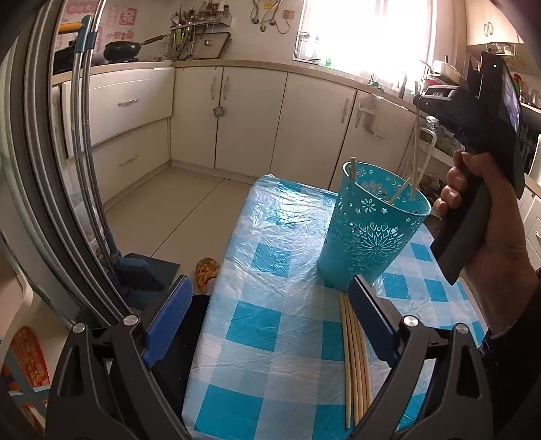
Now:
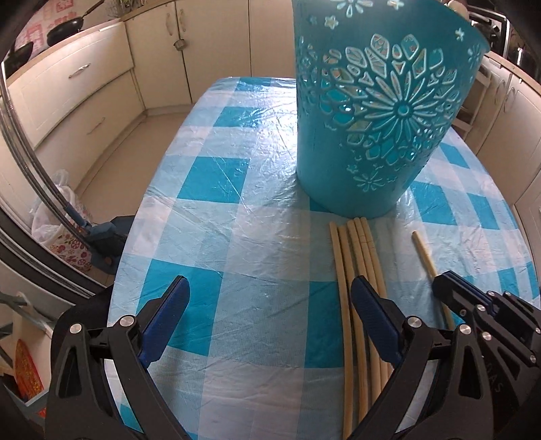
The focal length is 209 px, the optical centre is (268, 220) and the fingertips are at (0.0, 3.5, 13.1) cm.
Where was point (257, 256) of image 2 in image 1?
[298, 306]
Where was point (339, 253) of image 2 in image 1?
[344, 308]
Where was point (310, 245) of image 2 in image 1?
[324, 303]
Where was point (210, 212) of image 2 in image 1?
[271, 279]
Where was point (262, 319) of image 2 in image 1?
[300, 335]
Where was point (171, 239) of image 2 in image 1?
[249, 291]
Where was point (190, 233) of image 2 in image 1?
[261, 289]
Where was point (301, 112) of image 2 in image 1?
[331, 238]
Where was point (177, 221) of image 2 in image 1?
[252, 281]
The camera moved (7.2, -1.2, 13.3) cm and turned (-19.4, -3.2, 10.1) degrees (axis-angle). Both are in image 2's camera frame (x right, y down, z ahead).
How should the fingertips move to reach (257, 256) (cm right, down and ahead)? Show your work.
Same point in image 1: (298, 306)
Lens distortion: too large to triangulate
Depth ≈ 13.8 cm
Right of the camera = (x - centre x) * depth / focal length = (257 - 268) * 13.8 / 209 = -0.7 cm
Down from the camera = (y - centre y) * depth / focal length = (256 - 220) * 13.8 / 209 = 2.4 cm
Offset = (right, down, depth) - fingertips = (-0.7, 2.4, 13.8) - (0.0, 3.5, 13.1) = (-0.7, -1.1, 0.7) cm
Is that point where the fingertips would close? maybe
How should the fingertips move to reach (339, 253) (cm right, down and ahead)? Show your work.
Same point in image 1: (344, 308)
Lens distortion: too large to triangulate
Depth ≈ 13.8 cm
Right of the camera ≈ 4.9 cm
Down from the camera ≈ 2.3 cm
Offset = (right, down, depth) - fingertips = (4.9, 2.3, 13.8) - (0.0, 3.5, 13.1) = (4.9, -1.2, 0.7) cm
Is that point where the fingertips would close? maybe
